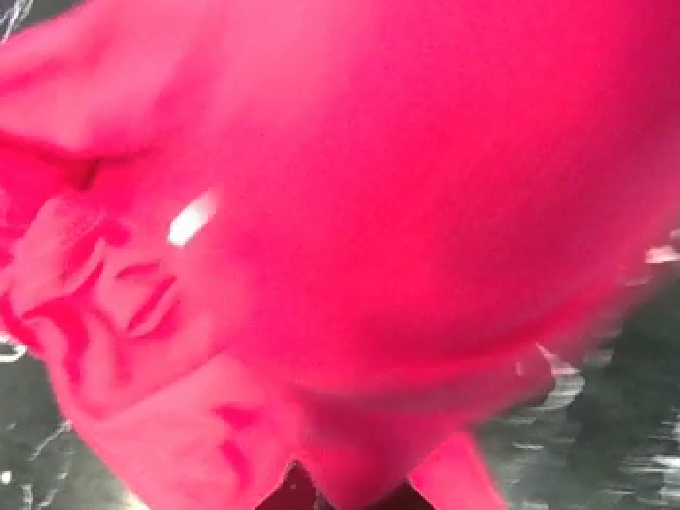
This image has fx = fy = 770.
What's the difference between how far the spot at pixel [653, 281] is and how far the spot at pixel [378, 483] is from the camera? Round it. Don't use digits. seventeen centimetres
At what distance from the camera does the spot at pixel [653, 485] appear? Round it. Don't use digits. twenty-six centimetres
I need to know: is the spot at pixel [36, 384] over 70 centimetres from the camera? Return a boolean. false
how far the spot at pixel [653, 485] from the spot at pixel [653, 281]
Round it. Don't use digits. seven centimetres
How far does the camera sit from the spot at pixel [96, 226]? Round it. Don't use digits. twenty-seven centimetres
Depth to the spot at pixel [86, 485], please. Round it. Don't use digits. twenty-seven centimetres
